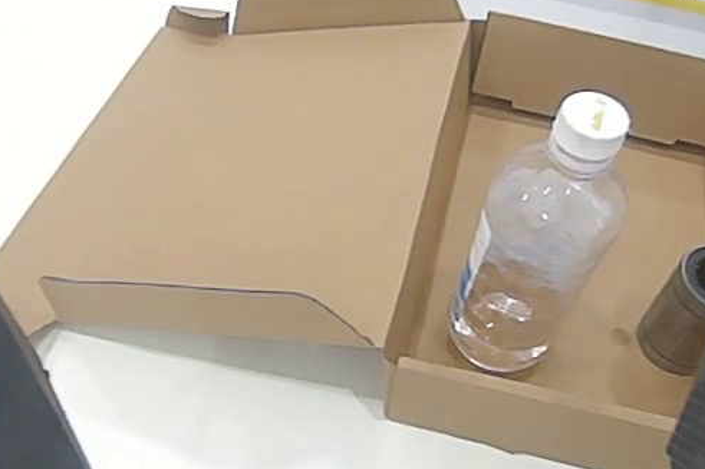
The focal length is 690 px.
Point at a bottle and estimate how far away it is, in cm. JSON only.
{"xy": [552, 220], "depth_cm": 31.7}
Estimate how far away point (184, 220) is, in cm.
44.2
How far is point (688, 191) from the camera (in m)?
0.522
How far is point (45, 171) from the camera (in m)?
0.499
